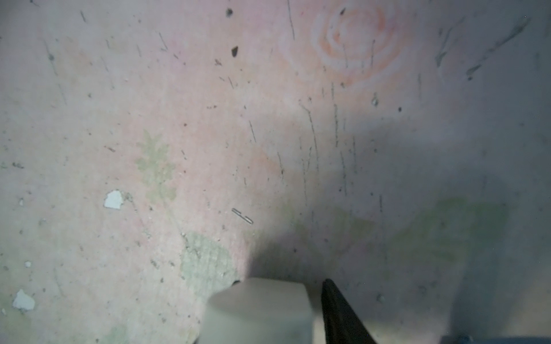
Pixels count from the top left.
- how much the gripper must go left-right, up-down and front-back for touching the thin loose staple? Roughly is fine. Answer in a sentence.
- The displacement from the fingertips to the thin loose staple in the end-effector frame is 19 mm to the left, 28 mm up and 19 mm forward.
